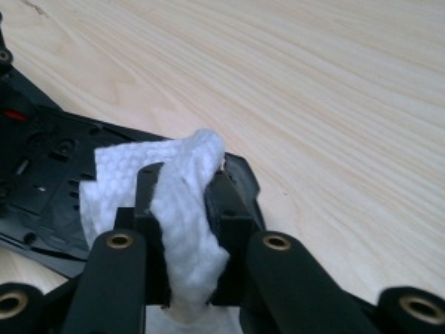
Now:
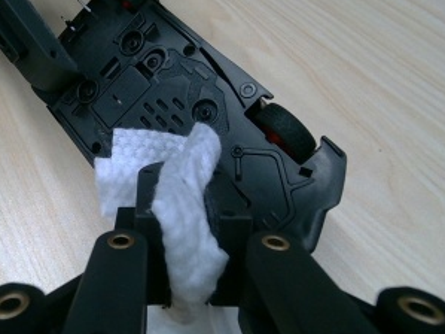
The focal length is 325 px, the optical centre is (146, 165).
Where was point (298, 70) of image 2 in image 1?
[202, 124]
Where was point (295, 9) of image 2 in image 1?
[194, 64]
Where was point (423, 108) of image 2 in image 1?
[318, 144]
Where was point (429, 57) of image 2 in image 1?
[316, 94]
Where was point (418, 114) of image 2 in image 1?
[315, 150]
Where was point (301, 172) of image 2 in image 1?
hidden
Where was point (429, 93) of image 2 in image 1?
[321, 128]
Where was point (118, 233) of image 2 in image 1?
on the gripper
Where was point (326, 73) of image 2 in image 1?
[228, 123]
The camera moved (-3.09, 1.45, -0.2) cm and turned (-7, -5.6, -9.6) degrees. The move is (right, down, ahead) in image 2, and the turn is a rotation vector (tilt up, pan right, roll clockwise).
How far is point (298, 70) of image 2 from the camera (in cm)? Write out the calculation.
Match in image 1: (202, 124)
Lens distortion: small
With the camera's turn undone = (202, 124) rotated by (7, 5.6, 9.6) degrees = (247, 95)
Shift in x = 247 - 298 = -51 px
Pixels from centre = 247 - 146 = 101 px
Depth = (focal length * move right - pixels from centre * move ahead) / shift = (325 * (-3.09) - 101 * (-0.2)) / (-51) = (-1004.25 - (-20.2)) / (-51) = -984.05 / (-51) = 19.3 cm
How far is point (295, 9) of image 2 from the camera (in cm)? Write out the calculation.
Match in image 1: (194, 64)
Lens distortion: small
With the camera's turn undone = (194, 64) rotated by (7, 5.6, 9.6) degrees = (251, 29)
Shift in x = 251 - 295 = -44 px
Pixels from centre = 251 - 146 = 105 px
Depth = (focal length * move right - pixels from centre * move ahead) / shift = (325 * (-3.09) - 105 * (-0.2)) / (-44) = (-1004.25 - (-21)) / (-44) = -983.25 / (-44) = 22.3 cm
